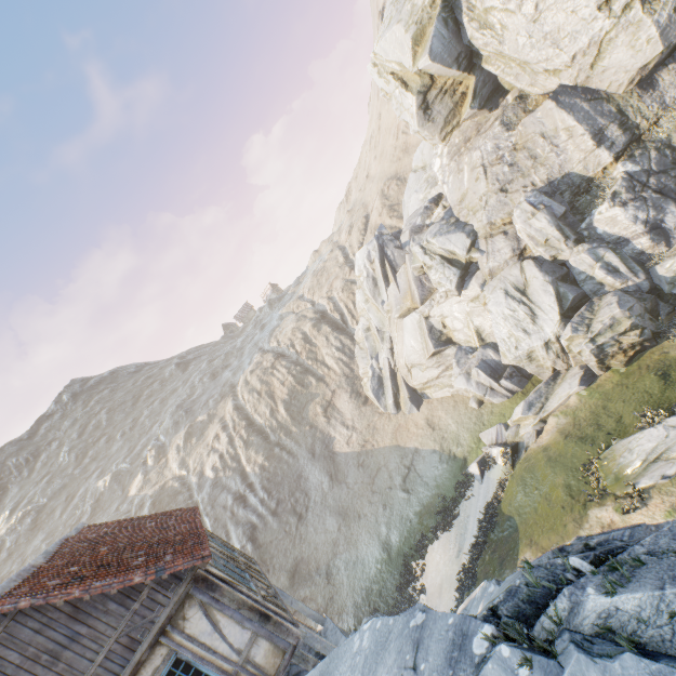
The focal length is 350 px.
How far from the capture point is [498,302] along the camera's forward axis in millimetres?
21911

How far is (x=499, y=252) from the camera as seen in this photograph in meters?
22.4

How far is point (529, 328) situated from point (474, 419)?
710 cm

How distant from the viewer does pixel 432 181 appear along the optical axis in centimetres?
3235

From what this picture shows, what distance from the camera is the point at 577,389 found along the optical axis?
17.2 m

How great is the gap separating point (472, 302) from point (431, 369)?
6266 millimetres

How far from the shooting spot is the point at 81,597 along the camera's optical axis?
6.87m

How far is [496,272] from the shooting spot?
892 inches

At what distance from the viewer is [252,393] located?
47.1 meters

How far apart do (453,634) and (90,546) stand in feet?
32.4

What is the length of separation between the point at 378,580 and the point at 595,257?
22.2 m

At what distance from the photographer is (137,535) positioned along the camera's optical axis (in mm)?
10347

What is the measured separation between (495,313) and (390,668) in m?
20.0

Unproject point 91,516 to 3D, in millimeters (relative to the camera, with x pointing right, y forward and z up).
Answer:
(-37701, 53119, -27281)

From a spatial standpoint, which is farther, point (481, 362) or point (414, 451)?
point (414, 451)

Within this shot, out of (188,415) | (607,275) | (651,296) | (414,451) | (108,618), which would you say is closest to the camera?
(108,618)

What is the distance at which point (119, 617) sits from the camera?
7.01m

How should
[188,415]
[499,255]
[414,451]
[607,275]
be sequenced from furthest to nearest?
[188,415], [414,451], [499,255], [607,275]

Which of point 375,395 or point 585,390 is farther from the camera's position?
point 375,395

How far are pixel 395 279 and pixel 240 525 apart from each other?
87.6 ft

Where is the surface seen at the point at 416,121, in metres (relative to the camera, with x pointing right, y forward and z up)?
(5.84, 25.55, 16.04)

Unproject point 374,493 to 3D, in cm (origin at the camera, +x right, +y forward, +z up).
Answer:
(279, 2643, -1186)

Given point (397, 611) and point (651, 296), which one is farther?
point (397, 611)
